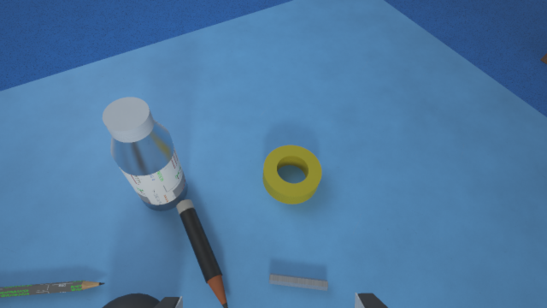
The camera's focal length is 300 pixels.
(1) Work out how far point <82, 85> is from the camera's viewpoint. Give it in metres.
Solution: 0.369
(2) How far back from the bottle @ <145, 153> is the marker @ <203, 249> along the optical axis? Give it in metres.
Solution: 0.040
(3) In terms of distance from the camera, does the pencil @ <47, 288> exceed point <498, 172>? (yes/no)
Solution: no
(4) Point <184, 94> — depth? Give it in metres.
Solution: 0.373
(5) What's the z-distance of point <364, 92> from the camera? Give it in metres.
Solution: 0.397
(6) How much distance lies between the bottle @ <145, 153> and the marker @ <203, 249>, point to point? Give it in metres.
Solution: 0.096
